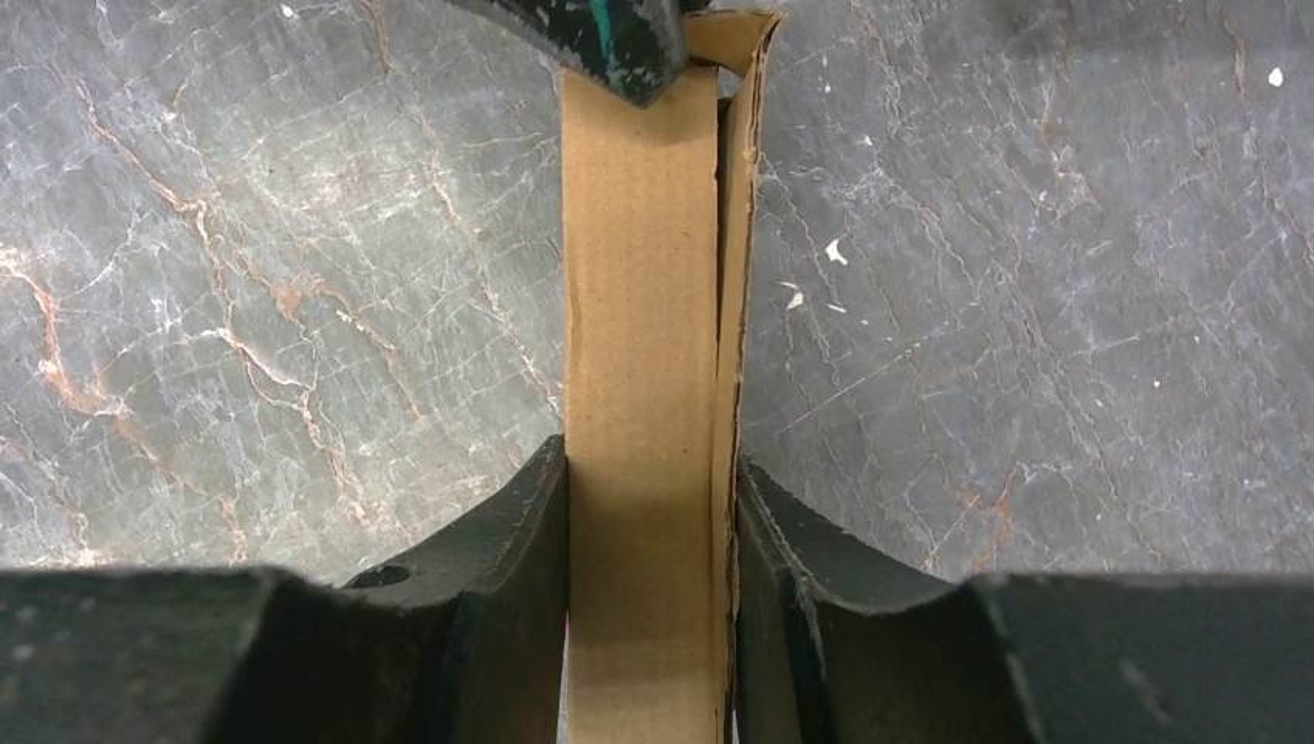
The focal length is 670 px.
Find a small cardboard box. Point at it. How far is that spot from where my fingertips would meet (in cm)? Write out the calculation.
Where the fingertips would meet: at (646, 449), depth ≈ 15.0 cm
Small cardboard box: at (659, 163), depth ≈ 12.8 cm
Ahead = object depth - fingertip depth = 12.8 - 15.0 = -2.2 cm
Right of the fingertips ≈ 0.3 cm
Down from the fingertips ≈ -5.7 cm
Distance = √(ahead² + right² + down²) = √((-2.2)² + 0.3² + (-5.7)²) = 6.1 cm
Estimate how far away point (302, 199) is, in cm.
25.3
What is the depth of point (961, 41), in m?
0.268
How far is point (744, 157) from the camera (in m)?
0.123
